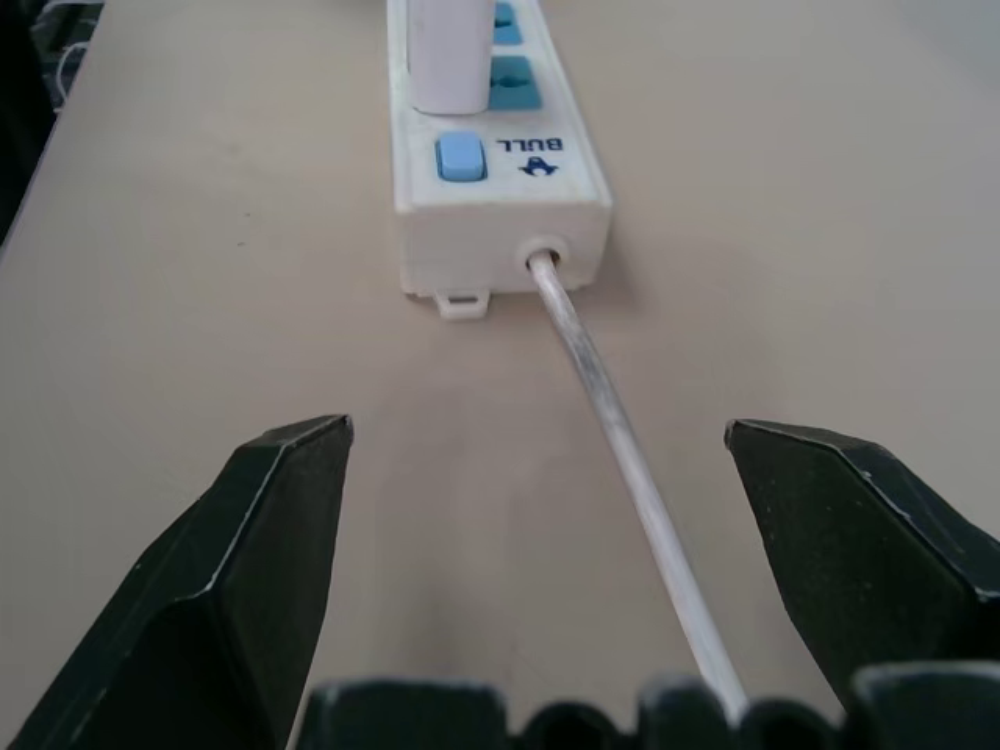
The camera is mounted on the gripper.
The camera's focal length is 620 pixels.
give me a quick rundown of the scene A white BULL power strip with blue and teal parts sits on a plain light-coloured surface, with something white standing on top of it. Its white cord runs toward the camera and passes between two dark gripper fingers. There's some dark clutter past the edge of the surface at the top left.
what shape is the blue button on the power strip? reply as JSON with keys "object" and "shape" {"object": "blue button", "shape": "rounded rectangle"}
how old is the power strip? Can't tell the power strip's age from a photo.
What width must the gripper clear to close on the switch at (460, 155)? ~0.014 m
